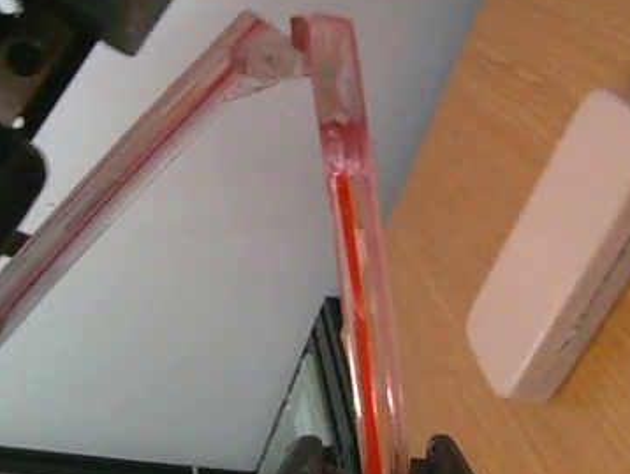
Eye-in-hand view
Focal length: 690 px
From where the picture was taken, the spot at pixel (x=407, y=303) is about 56.9 centimeters away.
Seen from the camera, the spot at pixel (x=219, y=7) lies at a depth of 60.6 centimeters.
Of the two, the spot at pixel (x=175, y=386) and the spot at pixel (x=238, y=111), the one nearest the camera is the spot at pixel (x=238, y=111).
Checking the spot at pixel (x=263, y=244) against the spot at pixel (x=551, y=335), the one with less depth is the spot at pixel (x=551, y=335).
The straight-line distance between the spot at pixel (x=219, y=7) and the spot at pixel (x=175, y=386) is 43.2 centimeters.
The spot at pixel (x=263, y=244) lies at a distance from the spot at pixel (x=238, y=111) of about 14.6 centimeters.
